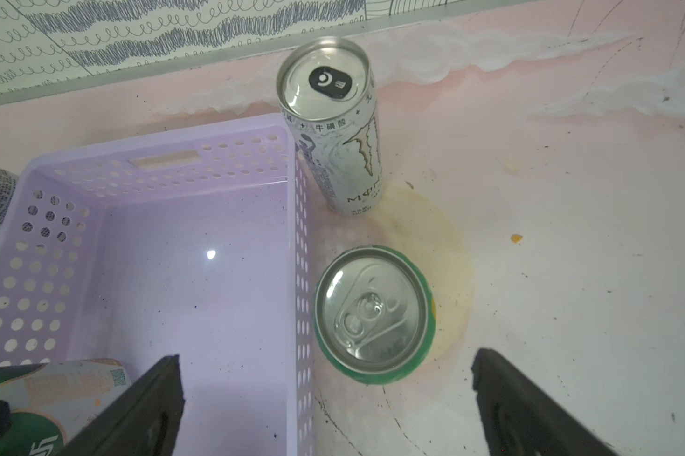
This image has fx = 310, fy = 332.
Query: Hey, is the hand aimed at the slim can near column 325, row 78 to within about 40 mm?
(a) Yes
(b) No
Result: b
Query: Hey, is the hand aimed at the green can near column 374, row 307 to within about 16 mm?
(a) No
(b) Yes
Result: a
Query: What's the z-distance of the slim can near column 325, row 78 from the camera?
(a) 80 mm
(b) 55 mm
(c) 173 mm
(d) 118 mm
Result: c
Query: Euclidean distance, fingertips → the lavender perforated plastic basket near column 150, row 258?
(a) 180 mm
(b) 283 mm
Result: b
